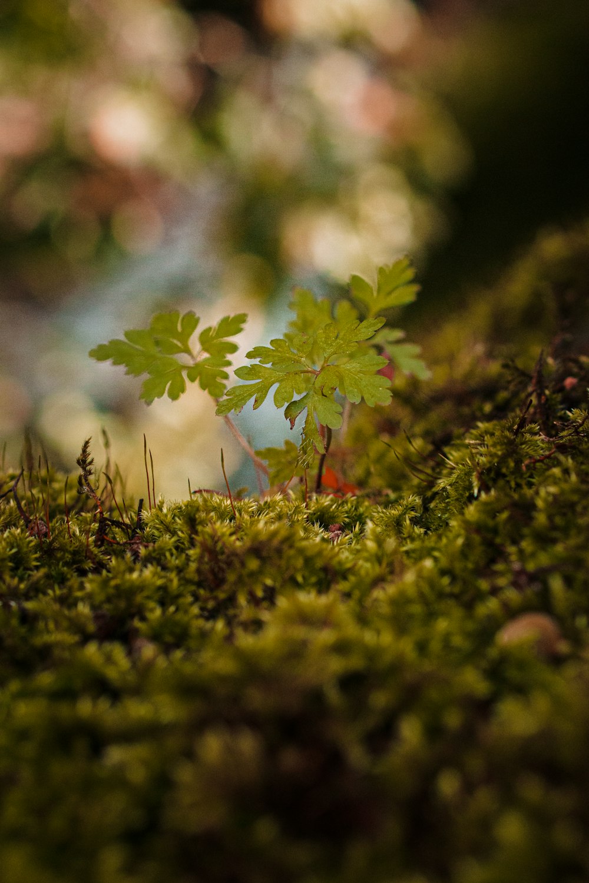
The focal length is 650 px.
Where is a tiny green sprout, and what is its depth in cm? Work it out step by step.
Position in the image: (289, 361)
Endpoints: (93, 356), (419, 348)
Apparent size = √((419 − 93)² + (356 − 348)²) = 326 px
True size ≈ 6.0 cm
Depth = focal length × true size ÷ apparent size = 650 × 6.0 ÷ 326 = 12.0 cm
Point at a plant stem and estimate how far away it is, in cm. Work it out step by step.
Position in the image: (322, 459)
Endpoints: (316, 493), (329, 427)
Apparent size = √((329 − 316)² + (493 − 427)²) = 67 px
True size ≈ 1.3 cm
Depth = focal length × true size ÷ apparent size = 650 × 1.3 ÷ 67 = 12.6 cm
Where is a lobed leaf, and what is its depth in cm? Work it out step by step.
Position in the image: (173, 345)
Endpoints: (93, 358), (237, 347)
Apparent size = √((237 − 93)² + (358 − 347)²) = 144 px
True size ≈ 2.7 cm
Depth = focal length × true size ÷ apparent size = 650 × 2.7 ÷ 144 = 12.2 cm
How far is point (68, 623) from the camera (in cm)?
8.7
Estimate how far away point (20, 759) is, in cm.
7.4
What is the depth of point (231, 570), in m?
0.096
